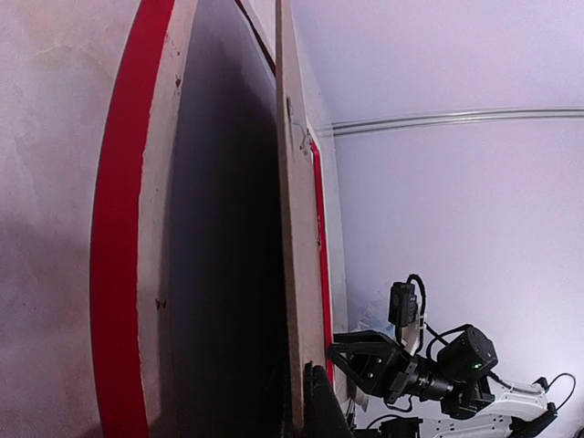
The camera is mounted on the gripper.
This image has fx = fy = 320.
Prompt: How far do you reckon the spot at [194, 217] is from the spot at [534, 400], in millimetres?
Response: 602 mm.

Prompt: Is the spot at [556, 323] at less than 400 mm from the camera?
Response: No.

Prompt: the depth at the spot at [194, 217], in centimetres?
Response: 12.1 cm.

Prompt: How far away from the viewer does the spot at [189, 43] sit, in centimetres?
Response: 12.0 cm.

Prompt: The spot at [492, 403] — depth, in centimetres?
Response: 35.2 cm.

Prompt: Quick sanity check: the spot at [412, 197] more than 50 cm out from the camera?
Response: Yes.

